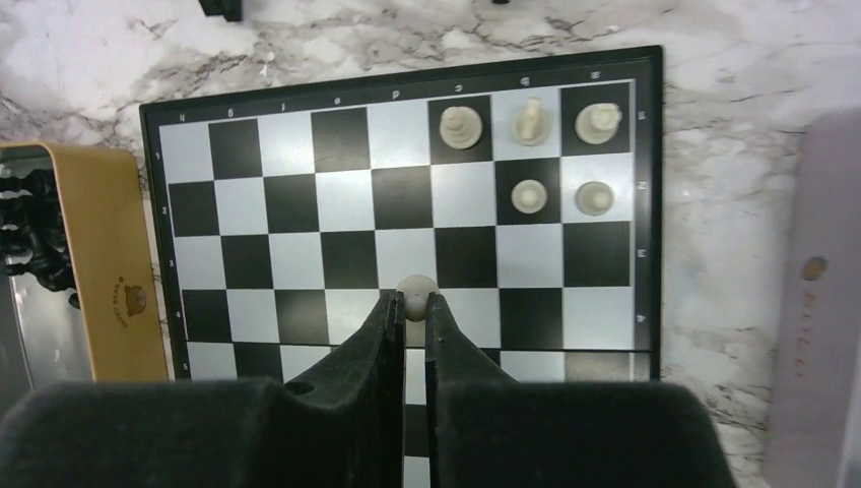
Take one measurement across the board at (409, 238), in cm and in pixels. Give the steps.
Real span ≈ 27.8 cm
Opposite edges: (162, 264), (660, 212)
Apparent span = √((660 − 162)² + (264 − 212)²) = 501 px
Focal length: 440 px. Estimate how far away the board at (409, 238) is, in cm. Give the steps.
Depth = focal length × real span / apparent span = 440 × 27.8 / 501 = 24.4 cm
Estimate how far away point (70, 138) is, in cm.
28.7
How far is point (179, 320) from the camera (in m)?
0.27
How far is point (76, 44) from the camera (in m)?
0.28
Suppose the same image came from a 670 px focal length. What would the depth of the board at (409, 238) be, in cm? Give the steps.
Depth = focal length × real span / apparent span = 670 × 27.8 / 501 = 37.2 cm
